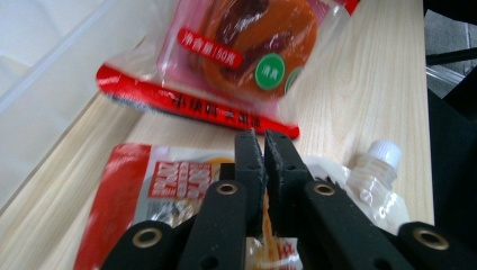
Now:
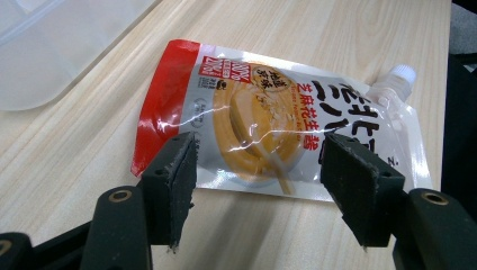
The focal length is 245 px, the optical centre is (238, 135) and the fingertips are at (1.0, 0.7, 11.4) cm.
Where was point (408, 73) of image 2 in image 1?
[391, 154]
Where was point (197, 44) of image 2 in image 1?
[147, 147]
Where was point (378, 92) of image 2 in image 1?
[359, 182]
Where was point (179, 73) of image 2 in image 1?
[123, 201]
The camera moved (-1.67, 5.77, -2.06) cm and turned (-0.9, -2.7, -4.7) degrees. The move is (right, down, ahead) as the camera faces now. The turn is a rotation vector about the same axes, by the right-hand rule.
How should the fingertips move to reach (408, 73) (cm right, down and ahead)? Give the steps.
Match in image 1: (391, 154)
Lens distortion: small
Without the rotation = (391, 154) rotated by (0.9, 2.7, 4.7) degrees = (405, 164)
Parallax in y = 164 − 73 = 91 px
Pixels from centre = 164 − 135 = 29 px
Depth = (focal length × move down − pixels from centre × move ahead) / parallax = (245 × 5.77 − 29 × (-2.06)) / 91 = (1413.65 − (-59.74)) / 91 = 1473.39 / 91 = 16.2 cm
Right of the camera ≈ 11.4 cm
Down from the camera ≈ -4.1 cm
Offset = (right, down, depth) − fingertips = (11.4, -4.1, 16.2) − (1.0, 0.7, 11.4) = (10.4, -4.8, 4.8) cm
Between the fingers? no
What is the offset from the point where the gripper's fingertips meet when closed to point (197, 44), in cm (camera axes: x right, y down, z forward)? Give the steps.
Match in image 1: (147, 147)
Lens distortion: small
Without the rotation = (147, 147) rotated by (0.9, 2.7, 4.7) degrees = (159, 136)
Parallax in y = 136 − 44 = 92 px
Pixels from centre = 136 − 135 = 1 px
Depth = (focal length × move down − pixels from centre × move ahead) / parallax = (245 × 5.77 − 1 × (-2.06)) / 92 = (1413.65 − (-2.06)) / 92 = 1415.71 / 92 = 15.4 cm
Right of the camera = (x − centre x) × depth / focal length = (197 − 238) × 15.4 / 245 = -2.6 cm
Down from the camera = (y − centre y) × depth / focal length = (44 − 135) × 15.4 / 245 = -5.7 cm
Offset = (right, down, depth) − fingertips = (-2.6, -5.7, 15.4) − (1.0, 0.7, 11.4) = (-3.6, -6.4, 4.0) cm
Between the fingers? no
